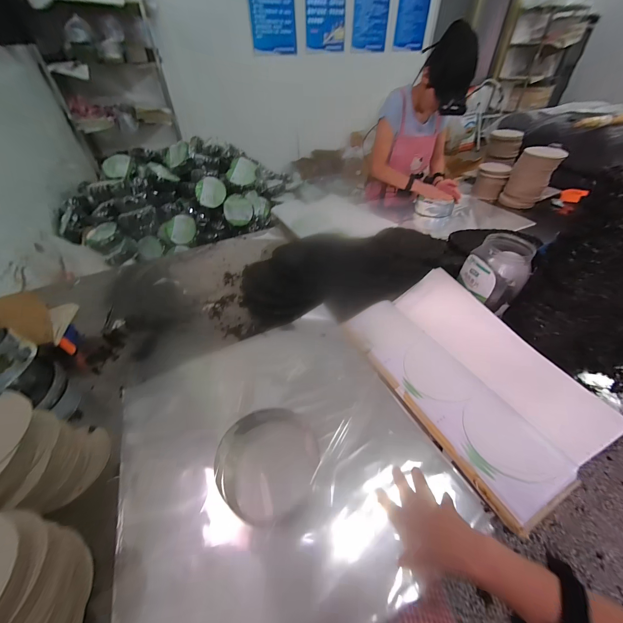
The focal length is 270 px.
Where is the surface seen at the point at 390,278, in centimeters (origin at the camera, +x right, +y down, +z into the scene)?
(23.8, -10.0, 80.5)

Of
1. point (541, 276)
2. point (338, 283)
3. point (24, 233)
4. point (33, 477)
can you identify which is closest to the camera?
point (33, 477)

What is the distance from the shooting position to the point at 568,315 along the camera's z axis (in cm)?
55.9

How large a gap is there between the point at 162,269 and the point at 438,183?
1278mm

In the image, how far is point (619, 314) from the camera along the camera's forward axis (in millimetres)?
516

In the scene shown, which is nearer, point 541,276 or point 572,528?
point 541,276

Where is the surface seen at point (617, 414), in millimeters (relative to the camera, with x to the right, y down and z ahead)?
(569, 193, 495)

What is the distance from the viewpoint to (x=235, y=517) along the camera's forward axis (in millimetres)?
461

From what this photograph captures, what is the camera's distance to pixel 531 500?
16.22 inches

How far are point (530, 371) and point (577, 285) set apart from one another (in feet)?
0.651

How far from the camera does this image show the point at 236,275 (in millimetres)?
940

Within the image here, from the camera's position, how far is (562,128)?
4.121 feet

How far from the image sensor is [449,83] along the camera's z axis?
42.41 inches

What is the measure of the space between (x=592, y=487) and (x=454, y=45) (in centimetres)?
173.6

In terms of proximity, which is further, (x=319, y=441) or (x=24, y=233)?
(x=24, y=233)

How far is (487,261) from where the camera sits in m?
0.659

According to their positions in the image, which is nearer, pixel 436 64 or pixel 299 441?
pixel 299 441

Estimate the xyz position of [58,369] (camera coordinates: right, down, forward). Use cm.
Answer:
(-54.8, 12.6, 57.7)

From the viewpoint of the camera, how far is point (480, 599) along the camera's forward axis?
35.0 cm

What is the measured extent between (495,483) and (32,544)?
2.089 ft

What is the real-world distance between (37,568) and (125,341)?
54.0 centimetres

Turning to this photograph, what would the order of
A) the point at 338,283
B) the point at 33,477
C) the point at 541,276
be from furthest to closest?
the point at 338,283
the point at 541,276
the point at 33,477

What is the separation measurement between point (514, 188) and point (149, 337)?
1.722 metres
